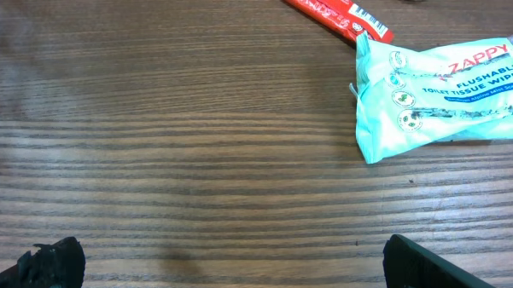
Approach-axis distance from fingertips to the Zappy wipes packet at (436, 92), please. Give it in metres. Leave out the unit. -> 0.103
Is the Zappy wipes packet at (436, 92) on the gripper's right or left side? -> right
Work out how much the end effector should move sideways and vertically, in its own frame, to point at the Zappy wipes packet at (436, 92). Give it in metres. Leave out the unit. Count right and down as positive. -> [0.125, -0.031]
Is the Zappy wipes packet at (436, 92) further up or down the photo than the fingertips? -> up
